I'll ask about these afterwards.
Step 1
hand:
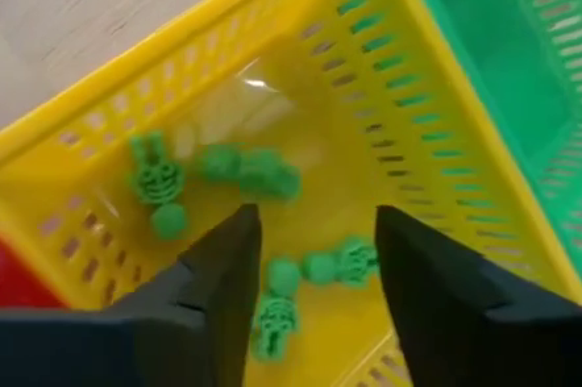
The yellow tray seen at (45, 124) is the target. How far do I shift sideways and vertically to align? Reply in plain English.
Shift 2.2 inches left and 1.3 inches up.
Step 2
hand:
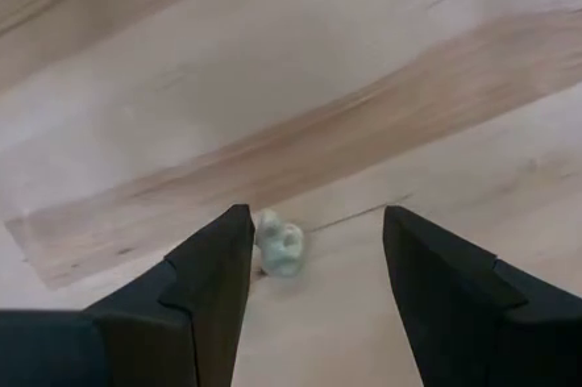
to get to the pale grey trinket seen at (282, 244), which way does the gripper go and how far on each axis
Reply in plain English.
0.4 inches left, 0.2 inches down and 0.1 inches forward to reach the pale grey trinket seen at (282, 244).
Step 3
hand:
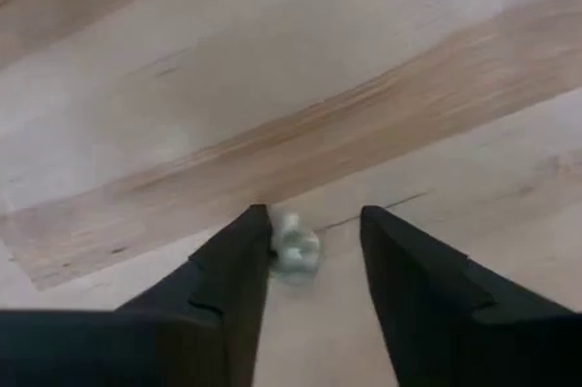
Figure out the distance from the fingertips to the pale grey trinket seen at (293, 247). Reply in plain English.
The pale grey trinket seen at (293, 247) is 0.6 inches away.
